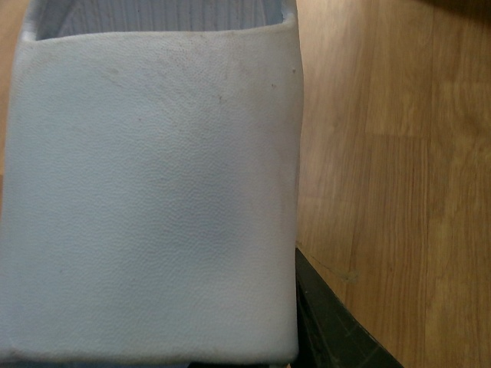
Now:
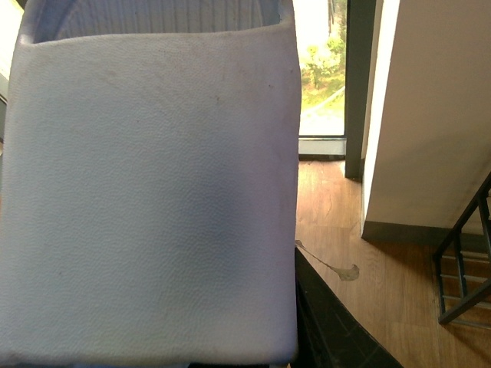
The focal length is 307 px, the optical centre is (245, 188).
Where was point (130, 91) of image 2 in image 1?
moved
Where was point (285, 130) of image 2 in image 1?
moved
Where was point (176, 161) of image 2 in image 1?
moved
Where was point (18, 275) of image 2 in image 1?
moved
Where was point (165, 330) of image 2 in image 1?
moved
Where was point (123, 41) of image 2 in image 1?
moved
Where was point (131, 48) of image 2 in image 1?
moved
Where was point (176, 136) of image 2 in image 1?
moved
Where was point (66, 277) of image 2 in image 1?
moved
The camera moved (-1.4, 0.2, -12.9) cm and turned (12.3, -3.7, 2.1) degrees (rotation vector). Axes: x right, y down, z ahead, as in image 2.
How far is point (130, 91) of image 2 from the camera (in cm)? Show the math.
Same point in image 1: it moved, so can't triangulate
Estimated depth ≈ 6.5 cm
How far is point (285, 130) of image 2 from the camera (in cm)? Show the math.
Same point in image 1: it moved, so can't triangulate
Estimated depth ≈ 7.2 cm
